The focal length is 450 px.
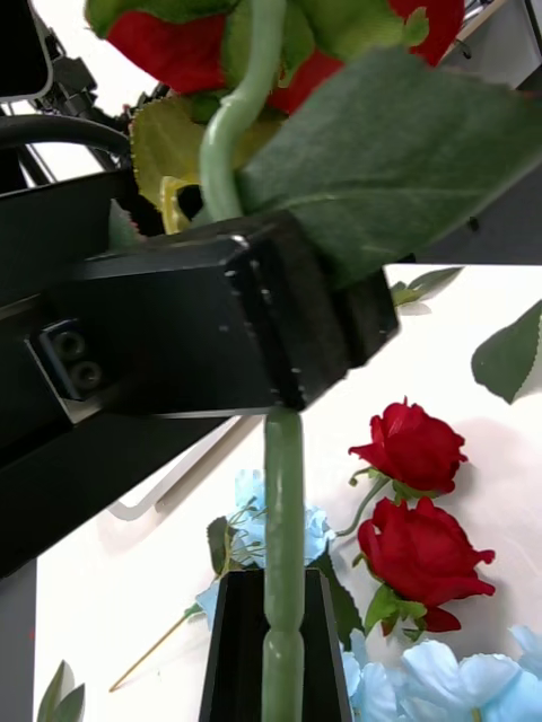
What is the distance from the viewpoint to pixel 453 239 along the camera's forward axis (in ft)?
6.86

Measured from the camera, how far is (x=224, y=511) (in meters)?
0.52

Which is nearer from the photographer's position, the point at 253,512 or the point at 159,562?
the point at 253,512

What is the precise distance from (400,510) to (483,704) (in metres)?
0.11

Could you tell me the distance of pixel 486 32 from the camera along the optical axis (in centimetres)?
260.8

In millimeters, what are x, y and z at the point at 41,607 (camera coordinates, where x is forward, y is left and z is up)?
(611, 312, -342)

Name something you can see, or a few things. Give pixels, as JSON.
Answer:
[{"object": "stem", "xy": [283, 531]}]

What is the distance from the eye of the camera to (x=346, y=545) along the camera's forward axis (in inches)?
15.08

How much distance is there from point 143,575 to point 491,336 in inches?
18.54

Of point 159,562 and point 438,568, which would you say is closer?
point 438,568

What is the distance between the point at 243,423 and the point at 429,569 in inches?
15.07

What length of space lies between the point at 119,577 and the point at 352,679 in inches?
16.15

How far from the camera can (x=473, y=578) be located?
268 mm

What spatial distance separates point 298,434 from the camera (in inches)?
2.87

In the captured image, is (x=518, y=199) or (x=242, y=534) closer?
(x=242, y=534)

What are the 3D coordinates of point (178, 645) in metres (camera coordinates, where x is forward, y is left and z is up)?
(0.417, 0.082, -0.269)

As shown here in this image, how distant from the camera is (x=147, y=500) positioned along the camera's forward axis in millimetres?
571

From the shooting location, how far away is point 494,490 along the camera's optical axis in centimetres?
33.7
